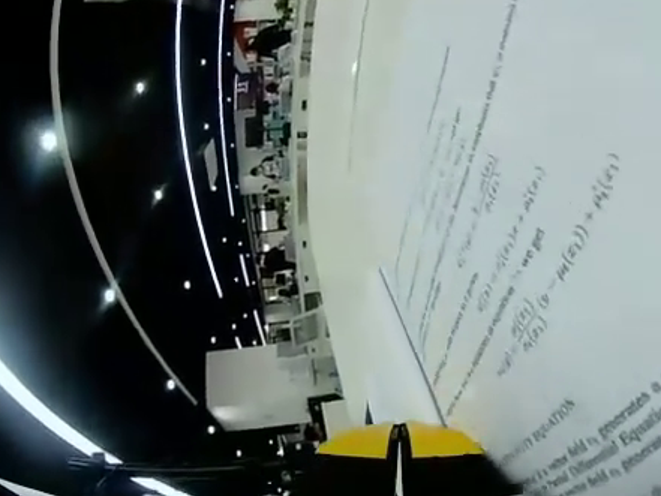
The range from the camera to point (580, 432) is four centimetres.
The range from the camera to point (210, 397) is four hundred seven centimetres.
The range from the camera to point (143, 225) is three hundred sixty-one centimetres.
